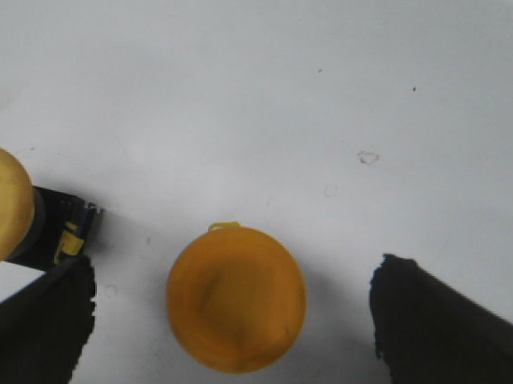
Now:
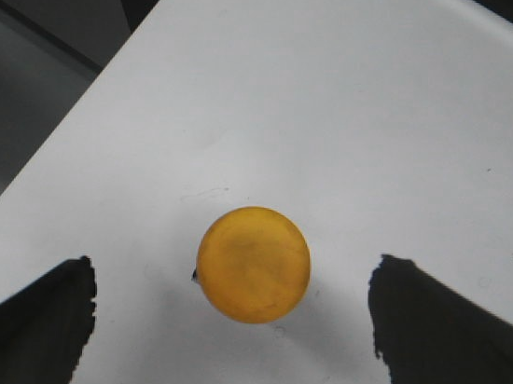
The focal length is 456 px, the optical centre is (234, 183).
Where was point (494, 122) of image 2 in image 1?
[321, 18]
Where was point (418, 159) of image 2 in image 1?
[242, 75]
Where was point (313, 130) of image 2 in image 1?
[123, 66]
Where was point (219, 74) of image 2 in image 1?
[10, 27]
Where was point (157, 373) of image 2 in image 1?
out of view
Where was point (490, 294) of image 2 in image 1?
[338, 202]
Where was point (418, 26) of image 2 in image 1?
out of view
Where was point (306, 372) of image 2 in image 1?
[144, 328]
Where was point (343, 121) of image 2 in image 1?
[155, 50]
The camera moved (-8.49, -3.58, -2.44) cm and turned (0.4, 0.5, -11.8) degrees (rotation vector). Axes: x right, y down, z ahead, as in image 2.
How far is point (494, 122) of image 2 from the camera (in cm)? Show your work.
In image 1: (321, 18)
Lens distortion: small
Corrected for the turn = (321, 18) rotated by (-0.4, -0.5, 11.8) degrees = (348, 43)
Disparity in x = 348 - 494 = -146 px
Pixels from centre = 348 - 234 = 114 px
Depth = (focal length · move right - pixels from centre · move ahead) / disparity = (456 · (-8.49) - 114 · (-2.44)) / (-146) = (-3871.44 - (-278.16)) / (-146) = -3593.28 / (-146) = 24.6 cm
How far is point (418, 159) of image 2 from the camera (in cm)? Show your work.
In image 1: (242, 75)
Lens distortion: small
Corrected for the turn = (242, 75) rotated by (-0.4, -0.5, 11.8) degrees = (260, 82)
Disparity in x = 260 - 418 = -158 px
Pixels from centre = 260 - 234 = 26 px
Depth = (focal length · move right - pixels from centre · move ahead) / disparity = (456 · (-8.49) - 26 · (-2.44)) / (-158) = (-3871.44 - (-63.44)) / (-158) = -3808 / (-158) = 24.1 cm
